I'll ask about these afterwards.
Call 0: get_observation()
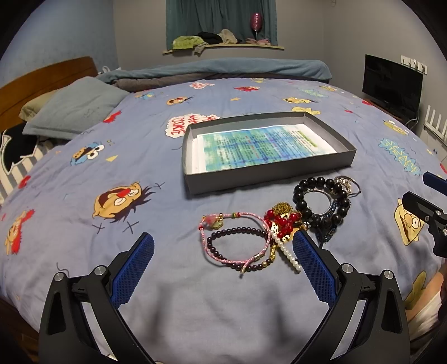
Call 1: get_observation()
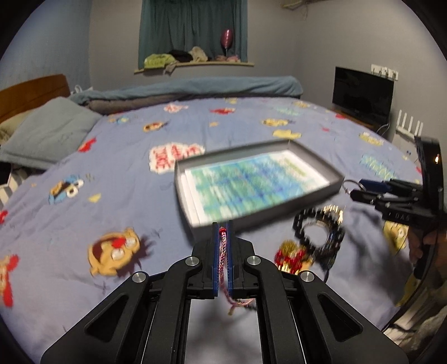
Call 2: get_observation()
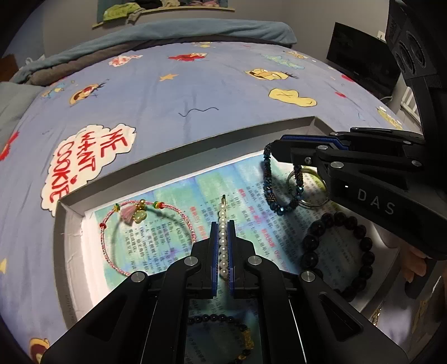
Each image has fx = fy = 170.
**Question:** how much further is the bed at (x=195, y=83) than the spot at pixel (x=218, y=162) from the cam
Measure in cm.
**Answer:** 13.1 centimeters

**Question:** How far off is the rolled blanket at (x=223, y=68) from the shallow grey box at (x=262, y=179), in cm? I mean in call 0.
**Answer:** 110.4 centimeters

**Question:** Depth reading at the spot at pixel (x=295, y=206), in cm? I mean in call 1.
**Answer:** 25.3 centimeters

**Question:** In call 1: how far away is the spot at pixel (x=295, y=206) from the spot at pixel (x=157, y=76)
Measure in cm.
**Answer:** 230.8 centimeters

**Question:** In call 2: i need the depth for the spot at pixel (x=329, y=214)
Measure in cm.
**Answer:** 13.4 centimeters

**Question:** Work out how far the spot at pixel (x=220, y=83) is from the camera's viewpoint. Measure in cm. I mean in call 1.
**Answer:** 109.0 centimeters

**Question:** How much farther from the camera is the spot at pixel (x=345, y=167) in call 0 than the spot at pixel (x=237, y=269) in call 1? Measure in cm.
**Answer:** 18.4 centimeters

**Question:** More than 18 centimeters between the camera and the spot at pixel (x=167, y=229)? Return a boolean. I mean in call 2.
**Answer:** false

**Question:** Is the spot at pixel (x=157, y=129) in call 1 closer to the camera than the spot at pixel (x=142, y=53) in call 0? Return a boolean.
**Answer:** true

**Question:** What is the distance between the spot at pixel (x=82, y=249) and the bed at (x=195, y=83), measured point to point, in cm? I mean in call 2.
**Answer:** 32.7 centimeters

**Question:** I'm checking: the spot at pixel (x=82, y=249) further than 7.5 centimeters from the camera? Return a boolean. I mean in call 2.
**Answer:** true

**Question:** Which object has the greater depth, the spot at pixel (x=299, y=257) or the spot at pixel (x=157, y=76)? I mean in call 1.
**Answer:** the spot at pixel (x=157, y=76)

